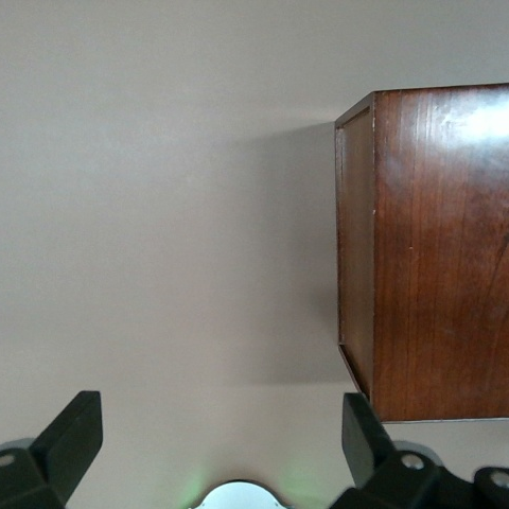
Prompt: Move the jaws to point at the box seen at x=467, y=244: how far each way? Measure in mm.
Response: right 227 millimeters, up 56 millimeters

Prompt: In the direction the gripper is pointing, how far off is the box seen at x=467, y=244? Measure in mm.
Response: 246 millimeters

